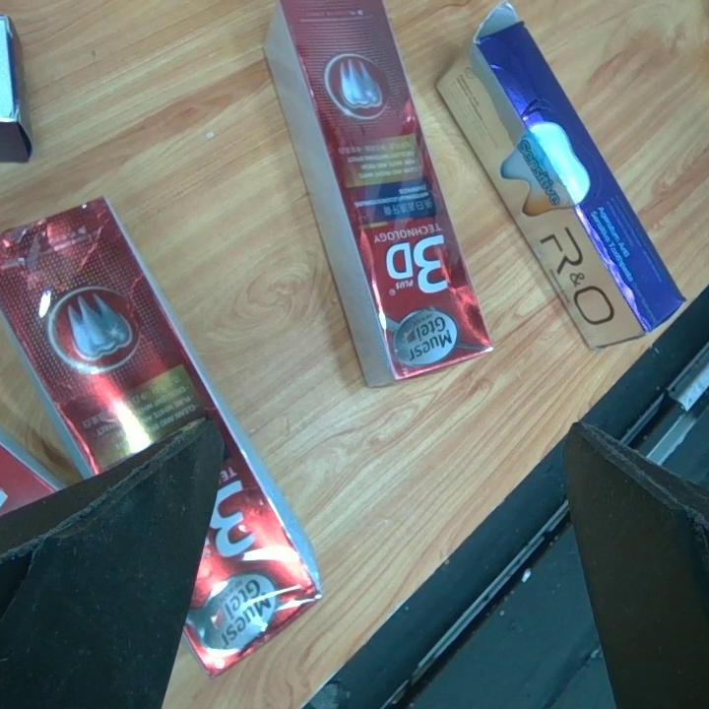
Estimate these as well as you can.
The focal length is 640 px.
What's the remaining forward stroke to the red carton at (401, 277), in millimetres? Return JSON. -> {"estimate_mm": 149}
